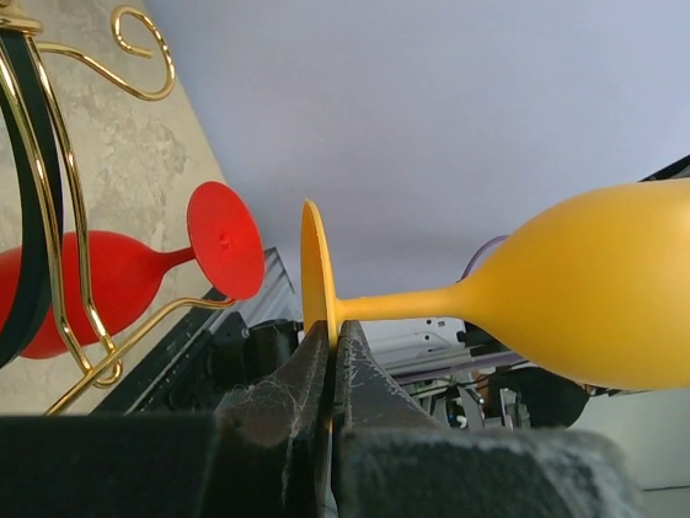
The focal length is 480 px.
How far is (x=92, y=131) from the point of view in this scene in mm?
567

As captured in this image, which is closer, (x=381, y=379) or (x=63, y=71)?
(x=381, y=379)

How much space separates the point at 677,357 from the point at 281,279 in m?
0.799

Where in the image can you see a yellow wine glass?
(629,283)

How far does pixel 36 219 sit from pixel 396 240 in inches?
27.74

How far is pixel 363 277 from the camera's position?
894mm

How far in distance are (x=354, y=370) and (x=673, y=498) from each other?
11.913ft

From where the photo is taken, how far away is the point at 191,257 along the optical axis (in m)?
0.303

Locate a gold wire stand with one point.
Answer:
(39, 137)

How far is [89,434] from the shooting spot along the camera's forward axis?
0.033m

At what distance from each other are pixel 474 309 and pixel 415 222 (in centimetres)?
66.0

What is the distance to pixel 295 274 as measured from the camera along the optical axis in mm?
933

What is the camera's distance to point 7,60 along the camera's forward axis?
15.1 centimetres

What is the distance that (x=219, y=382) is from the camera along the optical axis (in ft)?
2.095

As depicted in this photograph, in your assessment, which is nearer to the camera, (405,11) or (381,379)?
(381,379)

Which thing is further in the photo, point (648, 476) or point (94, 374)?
point (648, 476)

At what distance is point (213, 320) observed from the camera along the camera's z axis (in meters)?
0.701

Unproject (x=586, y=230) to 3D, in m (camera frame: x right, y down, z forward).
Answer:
(0.081, -0.010, 0.157)

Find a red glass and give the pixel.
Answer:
(100,271)

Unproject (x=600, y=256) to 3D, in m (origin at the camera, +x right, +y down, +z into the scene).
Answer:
(0.082, -0.001, 0.150)
